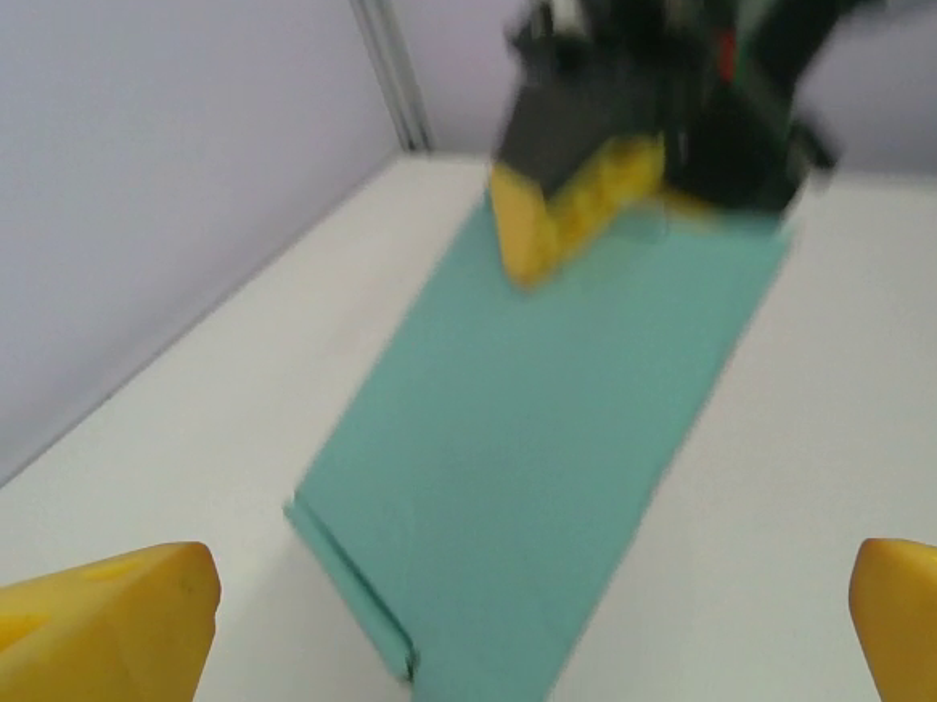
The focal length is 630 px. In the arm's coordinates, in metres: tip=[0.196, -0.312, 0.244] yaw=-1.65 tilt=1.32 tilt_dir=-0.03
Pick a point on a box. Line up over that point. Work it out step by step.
Box: at (547, 439)
Going straight down, the gripper lands: below the image
Error right in the image ~ -0.004 m
Error up in the image ~ 0.072 m
Image right, in the arm's axes = (cos(yaw), sin(yaw)) = (cos(-1.65), sin(-1.65)) = (-0.079, -0.997)
Image up, in the arm's axes = (-sin(yaw), cos(yaw)) = (0.997, -0.079)
Move = error right * image right + error up * image up = -0.004 * (-0.079, -0.997) + 0.072 * (0.997, -0.079) = (0.072, -0.002) m
Goal = tip + move = (0.196, -0.312) + (0.072, -0.002) = (0.268, -0.314) m
Length of the move = sqrt(0.072**2 + (-0.002)**2) = 0.072 m
Lined up before the move (within 0.02 m)? 0.072 >= 0.02, so no
